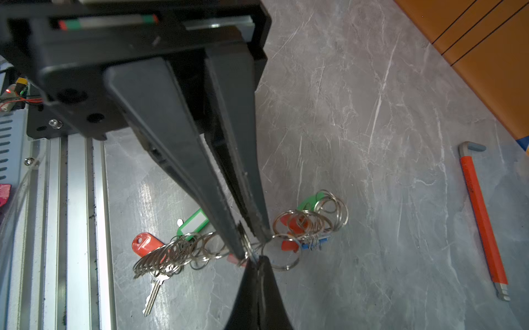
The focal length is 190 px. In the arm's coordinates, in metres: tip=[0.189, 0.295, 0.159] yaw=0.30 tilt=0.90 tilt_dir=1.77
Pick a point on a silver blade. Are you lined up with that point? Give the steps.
Silver blade: at (153, 294)
Going straight down, the gripper lands at: (241, 256)
Gap right in the image ≈ -0.093 m
Gap up in the image ≈ -0.035 m
Image right, in the arm's axes = (cos(yaw), sin(yaw)) = (cos(0.30), sin(0.30)) = (0.955, 0.296)
Image up, in the arm's axes = (-sin(yaw), cos(yaw)) = (-0.296, 0.955)
Move = gap right * image right + gap up * image up = -0.093 * (0.955, 0.296) + (-0.035) * (-0.296, 0.955) = (-0.078, -0.061) m
New position = tip + move = (0.189, 0.295) + (-0.078, -0.061) = (0.111, 0.234) m
Length of the move = sqrt((-0.078)^2 + (-0.061)^2) = 0.099 m
Lined up (within 0.02 m)? 0.099 >= 0.02, so no
